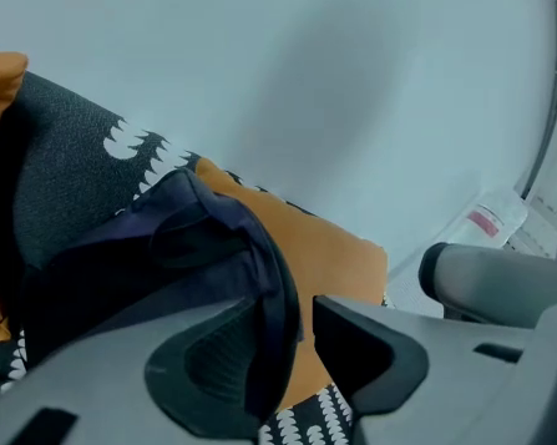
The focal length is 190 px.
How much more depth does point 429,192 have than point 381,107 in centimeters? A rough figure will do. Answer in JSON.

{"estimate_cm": 25}

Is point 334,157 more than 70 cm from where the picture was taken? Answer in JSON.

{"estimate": false}

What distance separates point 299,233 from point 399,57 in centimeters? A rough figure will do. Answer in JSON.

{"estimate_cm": 38}

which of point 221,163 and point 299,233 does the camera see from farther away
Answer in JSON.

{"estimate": "point 221,163"}

